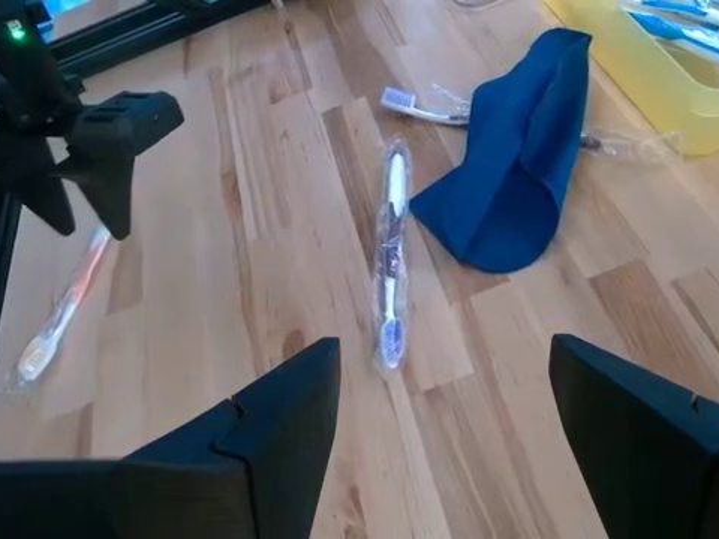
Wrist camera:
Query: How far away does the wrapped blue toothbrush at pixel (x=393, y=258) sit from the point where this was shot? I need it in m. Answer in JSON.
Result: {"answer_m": 0.343}
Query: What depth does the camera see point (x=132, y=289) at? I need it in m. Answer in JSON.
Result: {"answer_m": 0.415}
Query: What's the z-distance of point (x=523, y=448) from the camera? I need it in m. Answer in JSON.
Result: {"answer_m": 0.263}
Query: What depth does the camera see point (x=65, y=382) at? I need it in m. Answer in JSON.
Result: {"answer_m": 0.388}
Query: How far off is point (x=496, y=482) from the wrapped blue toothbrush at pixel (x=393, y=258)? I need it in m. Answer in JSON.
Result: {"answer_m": 0.159}
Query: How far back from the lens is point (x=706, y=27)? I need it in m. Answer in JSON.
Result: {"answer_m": 0.337}
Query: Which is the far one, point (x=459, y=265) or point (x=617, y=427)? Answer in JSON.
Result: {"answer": "point (x=459, y=265)"}
